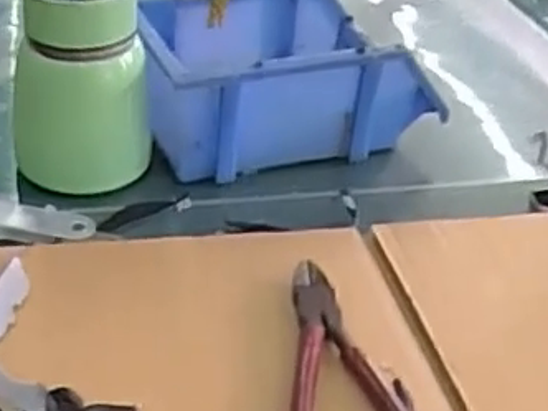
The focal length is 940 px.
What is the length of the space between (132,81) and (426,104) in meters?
0.193

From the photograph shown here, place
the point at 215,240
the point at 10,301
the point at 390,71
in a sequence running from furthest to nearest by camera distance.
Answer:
the point at 390,71, the point at 215,240, the point at 10,301

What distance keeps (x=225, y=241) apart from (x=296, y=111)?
0.105 meters

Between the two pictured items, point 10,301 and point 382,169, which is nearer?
point 10,301

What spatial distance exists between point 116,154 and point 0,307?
0.144 m

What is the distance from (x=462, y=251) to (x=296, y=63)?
5.38 inches

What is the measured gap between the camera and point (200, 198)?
1.825 feet

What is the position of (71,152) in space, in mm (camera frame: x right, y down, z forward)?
(-118, -31, 542)

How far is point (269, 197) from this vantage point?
56.1cm

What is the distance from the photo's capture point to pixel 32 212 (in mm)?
508

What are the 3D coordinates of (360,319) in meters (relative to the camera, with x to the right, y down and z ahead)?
(0.040, 0.054, 0.460)

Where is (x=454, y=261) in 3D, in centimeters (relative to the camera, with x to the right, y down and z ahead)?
(9.3, 3.0, 52.1)

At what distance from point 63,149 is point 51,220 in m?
0.055

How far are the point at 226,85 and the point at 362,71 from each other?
0.277 ft

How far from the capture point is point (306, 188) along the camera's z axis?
0.575 metres

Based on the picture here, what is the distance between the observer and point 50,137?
0.542m

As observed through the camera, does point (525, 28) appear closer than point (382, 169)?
No

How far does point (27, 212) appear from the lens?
0.508 m

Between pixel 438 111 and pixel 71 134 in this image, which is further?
pixel 438 111

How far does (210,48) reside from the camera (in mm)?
648

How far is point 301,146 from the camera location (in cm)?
58.5

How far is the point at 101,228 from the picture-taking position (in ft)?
1.726

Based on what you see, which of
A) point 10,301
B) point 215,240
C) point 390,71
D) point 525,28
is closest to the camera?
point 10,301
